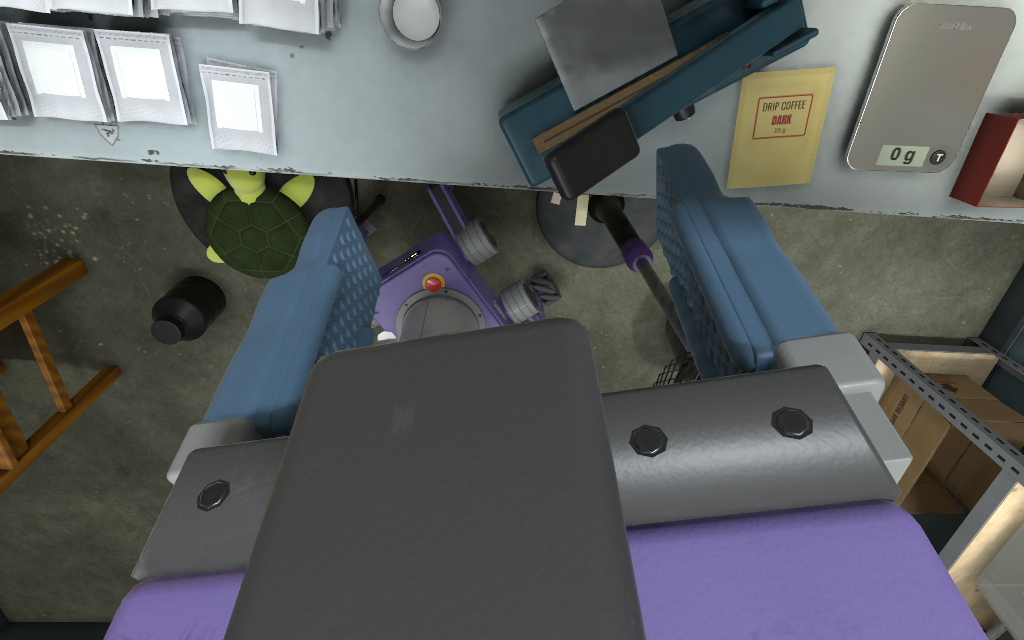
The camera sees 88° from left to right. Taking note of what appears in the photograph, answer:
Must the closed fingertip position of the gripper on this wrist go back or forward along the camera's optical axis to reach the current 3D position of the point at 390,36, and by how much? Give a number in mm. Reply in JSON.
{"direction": "forward", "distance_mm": 383}

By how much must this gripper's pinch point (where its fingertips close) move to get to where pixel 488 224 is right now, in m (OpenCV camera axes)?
(-0.064, -0.236, 1.322)

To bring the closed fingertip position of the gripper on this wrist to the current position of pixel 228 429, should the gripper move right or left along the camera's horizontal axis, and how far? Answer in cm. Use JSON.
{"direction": "left", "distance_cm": 4.9}

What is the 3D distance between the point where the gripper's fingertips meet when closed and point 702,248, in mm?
64

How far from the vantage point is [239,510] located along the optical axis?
0.073 m

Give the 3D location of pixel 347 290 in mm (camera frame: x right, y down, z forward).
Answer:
(-44, -8, 141)

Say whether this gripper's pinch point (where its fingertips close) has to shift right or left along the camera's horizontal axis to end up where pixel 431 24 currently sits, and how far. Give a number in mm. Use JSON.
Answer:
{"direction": "left", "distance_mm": 86}

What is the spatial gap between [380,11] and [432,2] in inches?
2.73

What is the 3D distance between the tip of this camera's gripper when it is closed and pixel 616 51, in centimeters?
46.0

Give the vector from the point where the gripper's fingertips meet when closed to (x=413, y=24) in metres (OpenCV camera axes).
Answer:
(-0.105, -0.291, 0.419)

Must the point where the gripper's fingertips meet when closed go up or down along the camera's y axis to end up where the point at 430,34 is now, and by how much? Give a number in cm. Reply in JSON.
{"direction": "up", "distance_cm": 28.3}

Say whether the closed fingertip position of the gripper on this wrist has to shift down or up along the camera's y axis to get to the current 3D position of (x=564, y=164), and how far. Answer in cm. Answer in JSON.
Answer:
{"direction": "up", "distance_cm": 9.9}

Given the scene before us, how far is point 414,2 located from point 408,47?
6.3 cm

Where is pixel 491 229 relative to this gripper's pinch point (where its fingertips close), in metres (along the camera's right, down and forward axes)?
(-0.056, -0.224, 1.329)

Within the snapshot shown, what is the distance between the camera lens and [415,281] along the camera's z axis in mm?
1116

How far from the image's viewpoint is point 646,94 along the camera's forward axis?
468 mm

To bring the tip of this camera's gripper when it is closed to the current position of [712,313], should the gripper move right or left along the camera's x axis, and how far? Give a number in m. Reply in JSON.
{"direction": "right", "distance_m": 0.039}

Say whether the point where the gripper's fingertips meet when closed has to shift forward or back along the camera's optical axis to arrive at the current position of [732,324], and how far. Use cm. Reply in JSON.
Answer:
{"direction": "back", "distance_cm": 6.2}

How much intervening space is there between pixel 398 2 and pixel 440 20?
7.3 centimetres

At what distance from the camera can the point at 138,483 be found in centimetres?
190.9
